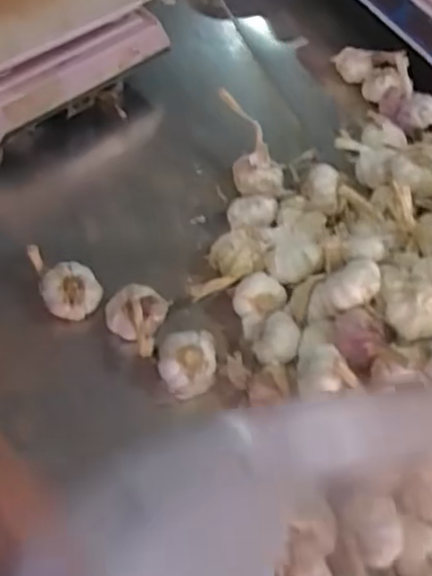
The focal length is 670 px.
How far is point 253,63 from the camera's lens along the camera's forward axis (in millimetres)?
920

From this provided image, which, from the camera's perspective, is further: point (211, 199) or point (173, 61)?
point (173, 61)

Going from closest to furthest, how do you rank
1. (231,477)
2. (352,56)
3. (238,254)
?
(231,477) → (238,254) → (352,56)

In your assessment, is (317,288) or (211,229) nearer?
(317,288)

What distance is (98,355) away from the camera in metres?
0.639

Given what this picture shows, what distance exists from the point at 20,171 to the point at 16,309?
184 mm

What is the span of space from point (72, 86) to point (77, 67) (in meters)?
0.021

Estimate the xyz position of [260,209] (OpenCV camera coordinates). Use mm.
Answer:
(46, -82, 690)

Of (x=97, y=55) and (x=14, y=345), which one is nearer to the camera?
(x=14, y=345)

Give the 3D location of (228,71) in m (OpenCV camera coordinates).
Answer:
(0.018, -0.308, 0.929)

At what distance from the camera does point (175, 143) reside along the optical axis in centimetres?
80.2

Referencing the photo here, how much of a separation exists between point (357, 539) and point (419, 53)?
0.595m

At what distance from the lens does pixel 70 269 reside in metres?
0.624

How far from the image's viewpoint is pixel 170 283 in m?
0.693

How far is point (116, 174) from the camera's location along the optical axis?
76.6 centimetres

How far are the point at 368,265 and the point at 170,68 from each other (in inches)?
19.07

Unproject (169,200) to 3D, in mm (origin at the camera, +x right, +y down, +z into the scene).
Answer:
(-53, -99, 741)

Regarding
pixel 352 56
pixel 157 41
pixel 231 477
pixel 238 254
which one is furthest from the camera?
pixel 352 56

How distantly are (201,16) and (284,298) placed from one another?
48.5 cm

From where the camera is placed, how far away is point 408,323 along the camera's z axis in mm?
584

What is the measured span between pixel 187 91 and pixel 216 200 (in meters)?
0.272

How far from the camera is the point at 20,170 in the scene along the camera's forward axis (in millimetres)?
746

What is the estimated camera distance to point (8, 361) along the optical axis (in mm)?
624
